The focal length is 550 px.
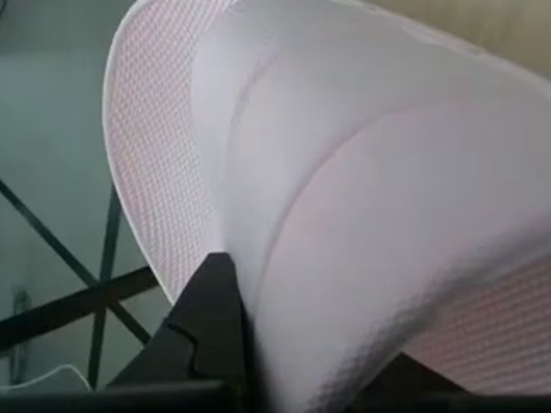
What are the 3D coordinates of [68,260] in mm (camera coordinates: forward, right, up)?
(2159, -841, -222)

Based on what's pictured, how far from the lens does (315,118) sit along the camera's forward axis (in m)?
0.097

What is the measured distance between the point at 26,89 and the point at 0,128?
337 mm

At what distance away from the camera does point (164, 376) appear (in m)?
0.062

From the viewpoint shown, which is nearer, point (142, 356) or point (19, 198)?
point (142, 356)

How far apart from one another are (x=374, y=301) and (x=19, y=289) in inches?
110.34

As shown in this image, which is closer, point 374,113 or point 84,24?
point 374,113

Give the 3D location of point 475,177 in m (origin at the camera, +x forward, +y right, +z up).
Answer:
(0.076, 0.026, 0.004)

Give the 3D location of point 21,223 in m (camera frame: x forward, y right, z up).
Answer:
(2.375, -1.152, -0.078)

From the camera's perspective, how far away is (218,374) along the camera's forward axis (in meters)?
0.063

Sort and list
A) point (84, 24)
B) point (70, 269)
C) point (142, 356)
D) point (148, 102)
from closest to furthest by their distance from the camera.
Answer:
point (142, 356) < point (148, 102) < point (84, 24) < point (70, 269)

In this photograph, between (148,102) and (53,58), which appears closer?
(148,102)

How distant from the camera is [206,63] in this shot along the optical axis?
0.138 metres

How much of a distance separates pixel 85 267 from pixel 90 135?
0.551 metres

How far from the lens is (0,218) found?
2.499m

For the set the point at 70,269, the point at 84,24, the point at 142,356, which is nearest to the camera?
the point at 142,356

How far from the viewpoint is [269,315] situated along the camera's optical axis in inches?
3.21

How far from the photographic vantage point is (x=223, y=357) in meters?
0.067

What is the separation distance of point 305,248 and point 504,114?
0.036 metres

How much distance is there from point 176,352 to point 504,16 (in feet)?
0.365

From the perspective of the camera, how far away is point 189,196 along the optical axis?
0.157 meters

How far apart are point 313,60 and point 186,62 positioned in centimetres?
5.2

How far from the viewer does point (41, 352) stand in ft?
8.223
